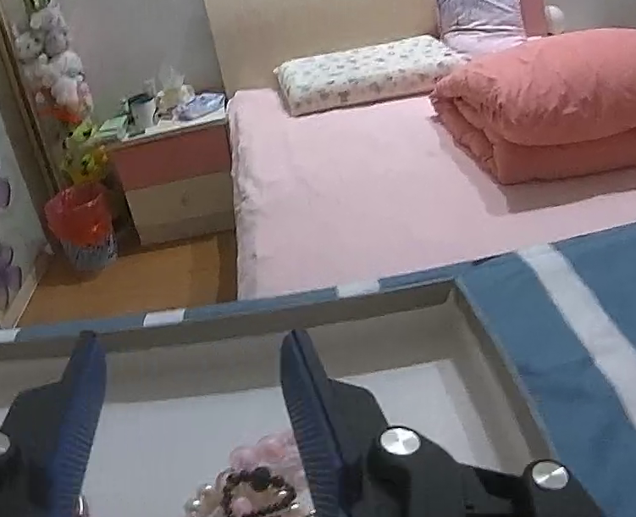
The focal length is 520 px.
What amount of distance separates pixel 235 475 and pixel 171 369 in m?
0.094

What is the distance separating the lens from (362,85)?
5.456 ft

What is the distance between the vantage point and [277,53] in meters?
1.964

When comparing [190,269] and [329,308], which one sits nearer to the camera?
[329,308]

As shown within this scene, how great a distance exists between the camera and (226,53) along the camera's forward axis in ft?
6.358

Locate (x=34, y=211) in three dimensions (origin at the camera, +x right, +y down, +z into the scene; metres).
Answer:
(-1.171, -0.188, 1.930)

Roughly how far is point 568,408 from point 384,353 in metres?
0.105

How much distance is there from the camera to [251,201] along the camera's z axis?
120.6 cm

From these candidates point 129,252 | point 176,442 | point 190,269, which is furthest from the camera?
point 129,252

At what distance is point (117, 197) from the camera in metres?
1.997

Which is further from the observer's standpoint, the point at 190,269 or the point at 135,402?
the point at 190,269

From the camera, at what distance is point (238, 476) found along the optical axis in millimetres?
200

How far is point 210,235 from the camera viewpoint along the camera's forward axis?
200.8 centimetres

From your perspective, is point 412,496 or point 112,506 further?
point 112,506

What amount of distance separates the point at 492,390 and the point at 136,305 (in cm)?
159.3

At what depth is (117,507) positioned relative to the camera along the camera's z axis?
209 millimetres

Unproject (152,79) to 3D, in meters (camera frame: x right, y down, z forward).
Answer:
(-0.672, -0.748, 1.996)

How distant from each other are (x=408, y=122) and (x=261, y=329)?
132.4 cm

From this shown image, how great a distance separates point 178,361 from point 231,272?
1.510 meters

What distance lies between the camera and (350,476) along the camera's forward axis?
82 mm

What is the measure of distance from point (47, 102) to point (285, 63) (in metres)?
0.973

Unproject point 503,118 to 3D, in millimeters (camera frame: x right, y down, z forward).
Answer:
(404, -281, 1029)

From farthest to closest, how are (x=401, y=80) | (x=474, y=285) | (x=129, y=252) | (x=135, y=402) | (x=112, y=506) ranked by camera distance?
(x=129, y=252) > (x=401, y=80) > (x=474, y=285) > (x=135, y=402) > (x=112, y=506)
